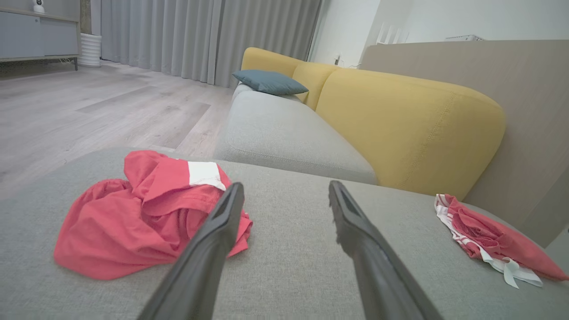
Where along the depth axis is pixel x=82, y=277, counting from the camera in cm?
Answer: Looks like 19.1 cm.
What's the difference between how far pixel x=159, y=44 is and how far pixel x=126, y=83 is from the camera in cm?
Answer: Approximately 89.2 cm.
Give me the range from the camera to pixel x=139, y=142. (in cm)
Answer: It's about 119.9 cm away.
How far apart are pixel x=126, y=83 and pixel x=366, y=230 in real space, point to point in cm?
Answer: 291.0 cm or so.
